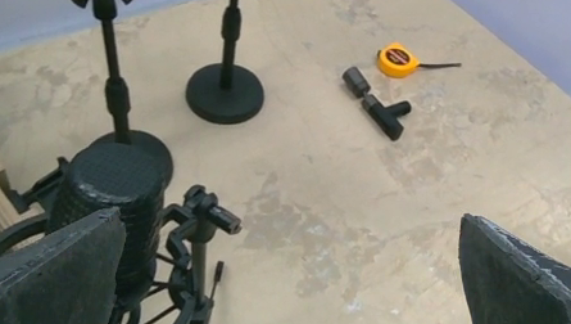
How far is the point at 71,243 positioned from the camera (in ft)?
0.386

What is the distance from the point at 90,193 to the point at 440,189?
60.1 centimetres

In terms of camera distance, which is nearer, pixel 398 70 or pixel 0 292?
pixel 0 292

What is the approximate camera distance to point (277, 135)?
0.759 metres

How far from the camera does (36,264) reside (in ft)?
0.343

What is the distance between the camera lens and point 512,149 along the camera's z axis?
80.1 centimetres

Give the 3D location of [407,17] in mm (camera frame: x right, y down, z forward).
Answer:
(220, -260, 969)

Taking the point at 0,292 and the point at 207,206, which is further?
the point at 207,206

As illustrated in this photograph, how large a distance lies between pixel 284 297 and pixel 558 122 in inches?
21.22

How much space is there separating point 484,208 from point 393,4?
1.451 ft

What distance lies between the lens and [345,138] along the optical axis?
0.771m

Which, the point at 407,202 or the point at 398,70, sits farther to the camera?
the point at 398,70

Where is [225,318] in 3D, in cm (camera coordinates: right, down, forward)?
(-6.2, 16.3, 59.4)

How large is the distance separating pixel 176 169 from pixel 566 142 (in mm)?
587

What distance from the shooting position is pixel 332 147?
0.758 metres

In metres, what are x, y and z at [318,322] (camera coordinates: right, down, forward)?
(0.037, 0.171, 0.603)

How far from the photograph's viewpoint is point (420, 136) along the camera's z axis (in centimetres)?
79.2

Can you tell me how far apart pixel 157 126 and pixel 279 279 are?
0.871 ft

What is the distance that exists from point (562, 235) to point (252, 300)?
0.420 meters

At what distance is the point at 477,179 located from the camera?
2.482 ft

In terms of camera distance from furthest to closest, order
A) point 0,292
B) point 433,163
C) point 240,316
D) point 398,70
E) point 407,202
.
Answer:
point 398,70 > point 433,163 > point 407,202 > point 240,316 > point 0,292

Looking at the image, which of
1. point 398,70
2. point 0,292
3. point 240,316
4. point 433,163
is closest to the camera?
point 0,292

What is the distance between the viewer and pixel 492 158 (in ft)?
2.570
